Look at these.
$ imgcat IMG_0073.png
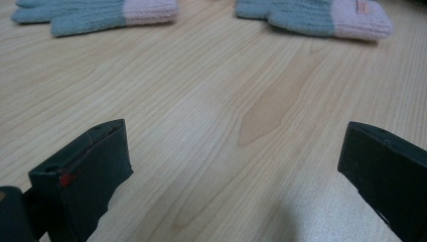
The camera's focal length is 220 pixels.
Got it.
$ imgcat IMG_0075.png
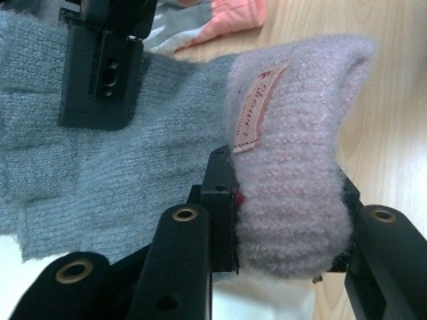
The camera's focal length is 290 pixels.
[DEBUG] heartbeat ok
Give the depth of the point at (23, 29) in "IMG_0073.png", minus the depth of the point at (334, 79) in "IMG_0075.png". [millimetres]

128 mm

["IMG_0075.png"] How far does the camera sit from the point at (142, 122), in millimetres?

126 mm

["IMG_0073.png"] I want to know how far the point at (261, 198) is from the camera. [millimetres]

116 mm

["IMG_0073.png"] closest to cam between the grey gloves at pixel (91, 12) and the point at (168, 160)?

the point at (168, 160)

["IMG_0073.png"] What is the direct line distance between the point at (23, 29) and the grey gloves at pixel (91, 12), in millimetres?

64 mm

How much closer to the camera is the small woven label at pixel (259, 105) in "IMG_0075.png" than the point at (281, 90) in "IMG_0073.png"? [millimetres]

84 mm

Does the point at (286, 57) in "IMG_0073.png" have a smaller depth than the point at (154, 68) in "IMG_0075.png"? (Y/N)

N

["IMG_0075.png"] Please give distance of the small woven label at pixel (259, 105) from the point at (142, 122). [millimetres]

60 mm

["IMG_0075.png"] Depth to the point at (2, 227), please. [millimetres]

151 mm

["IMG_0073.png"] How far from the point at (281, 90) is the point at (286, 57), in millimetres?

45 mm

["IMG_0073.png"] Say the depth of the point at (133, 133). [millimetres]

138 mm

